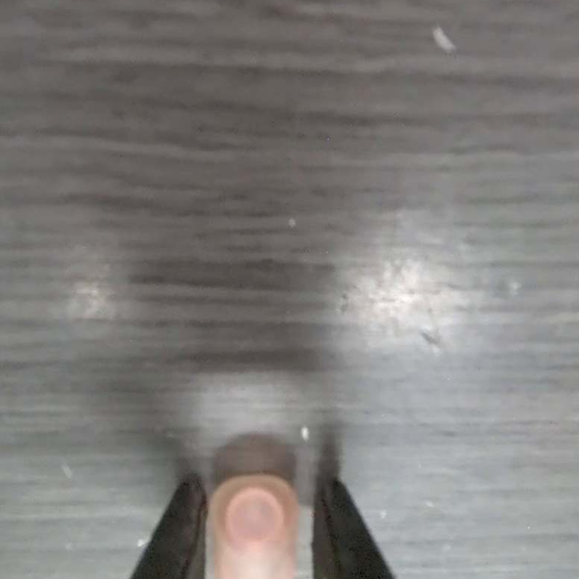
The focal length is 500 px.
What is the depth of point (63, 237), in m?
0.068
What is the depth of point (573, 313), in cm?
7.7
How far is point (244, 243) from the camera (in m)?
0.069
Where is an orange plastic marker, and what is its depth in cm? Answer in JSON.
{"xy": [255, 501], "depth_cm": 8.9}
